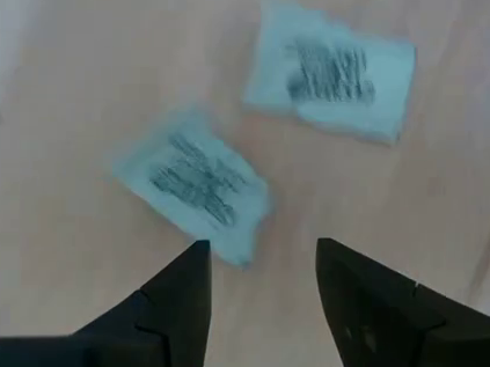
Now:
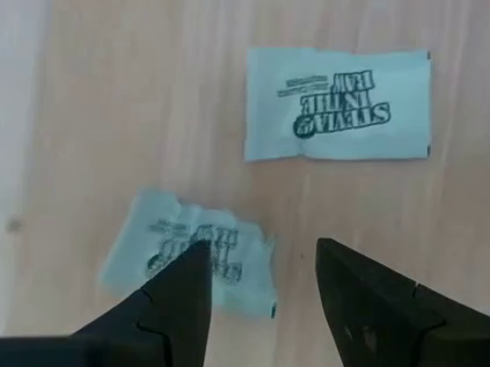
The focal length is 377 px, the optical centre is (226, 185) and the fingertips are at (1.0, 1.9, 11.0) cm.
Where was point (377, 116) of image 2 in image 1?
[362, 95]
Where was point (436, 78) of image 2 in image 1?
[416, 71]
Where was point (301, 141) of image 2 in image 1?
[295, 100]
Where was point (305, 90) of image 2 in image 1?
[306, 54]
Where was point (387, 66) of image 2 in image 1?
[378, 50]
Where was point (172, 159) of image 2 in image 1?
[175, 88]
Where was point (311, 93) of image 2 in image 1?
[310, 57]
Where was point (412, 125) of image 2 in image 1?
[389, 110]
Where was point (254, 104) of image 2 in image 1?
[260, 55]
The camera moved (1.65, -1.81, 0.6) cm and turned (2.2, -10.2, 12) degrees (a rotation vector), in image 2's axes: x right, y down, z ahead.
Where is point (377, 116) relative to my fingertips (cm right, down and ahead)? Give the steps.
Same point in image 1: (362, 95)
Lens distortion: small
With the camera's turn undone = (362, 95) rotated by (-2.2, 10.2, -12) degrees = (419, 68)
Shift in y = 68 - 116 = -48 px
Pixels from centre = 68 - 185 = -117 px
Depth = (focal length * move down - pixels from centre * move ahead) / shift = (377 * (-1.81) - (-117) * 0.6) / (-48) = (-682.37 - (-70.2)) / (-48) = -612.17 / (-48) = 12.8 cm
Right of the camera = (x - centre x) * depth / focal length = (377 - 226) * 12.8 / 377 = 5.1 cm
Down from the camera = (y - centre y) * depth / focal length = (116 - 185) * 12.8 / 377 = -2.3 cm
Offset = (right, down, depth) - fingertips = (5.1, -2.3, 12.8) - (1.0, 1.9, 11.0) = (4.1, -4.2, 1.8) cm
Would closing now pinch that exact spot? no
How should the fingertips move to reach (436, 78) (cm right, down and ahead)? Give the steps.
Same point in image 1: (416, 71)
Lens distortion: small
With the camera's turn undone = (416, 71) rotated by (-2.2, 10.2, -12) degrees = (475, 27)
Shift in y = 27 - 78 = -51 px
Pixels from centre = 27 - 185 = -158 px
Depth = (focal length * move down - pixels from centre * move ahead) / shift = (377 * (-1.81) - (-158) * 0.6) / (-51) = (-682.37 - (-94.8)) / (-51) = -587.57 / (-51) = 11.5 cm
Right of the camera = (x - centre x) * depth / focal length = (436 - 226) * 11.5 / 377 = 6.4 cm
Down from the camera = (y - centre y) * depth / focal length = (78 - 185) * 11.5 / 377 = -3.3 cm
Offset = (right, down, depth) - fingertips = (6.4, -3.3, 11.5) - (1.0, 1.9, 11.0) = (5.4, -5.2, 0.5) cm
Would closing now pinch that exact spot? no
